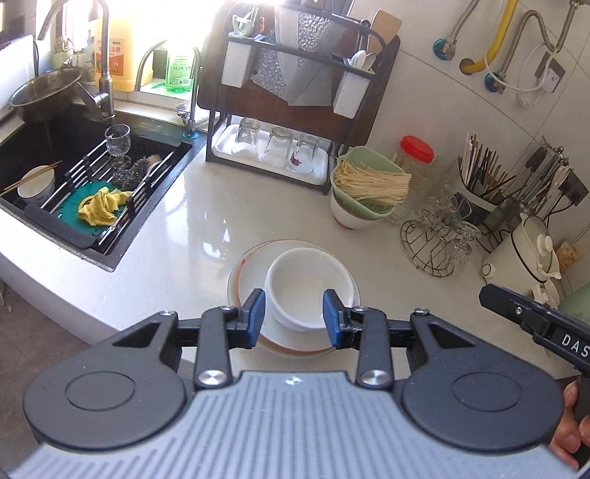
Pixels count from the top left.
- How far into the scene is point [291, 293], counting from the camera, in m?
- That's 0.417 meters.
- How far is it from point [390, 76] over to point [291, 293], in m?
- Just about 0.533 meters.
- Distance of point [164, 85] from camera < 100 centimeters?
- yes
